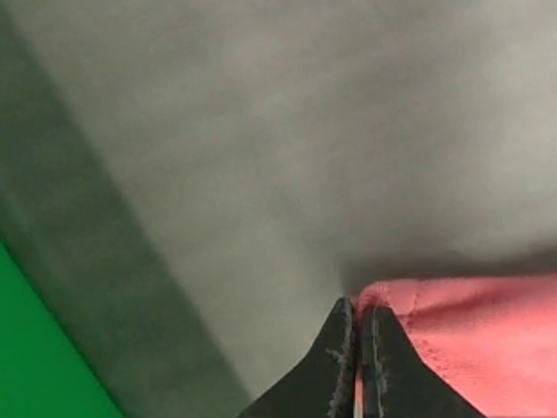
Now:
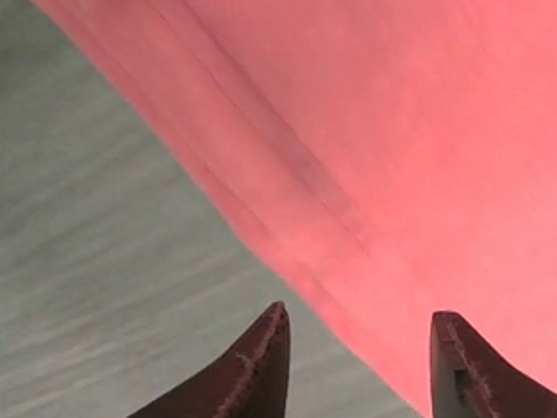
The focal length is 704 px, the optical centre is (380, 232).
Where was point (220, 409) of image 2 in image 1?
on the gripper
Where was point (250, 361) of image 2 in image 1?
on the gripper
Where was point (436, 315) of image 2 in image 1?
on the gripper
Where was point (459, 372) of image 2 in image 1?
on the gripper
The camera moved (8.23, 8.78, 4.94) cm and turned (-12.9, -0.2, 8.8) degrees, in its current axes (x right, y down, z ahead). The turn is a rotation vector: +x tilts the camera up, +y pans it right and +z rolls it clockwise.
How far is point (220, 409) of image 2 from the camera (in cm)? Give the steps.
In image 1: it moves with the camera, so can't triangulate
Estimated depth ~ 9.0 cm
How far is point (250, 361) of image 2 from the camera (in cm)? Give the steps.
In image 1: it moves with the camera, so can't triangulate
Estimated depth ~ 11.0 cm
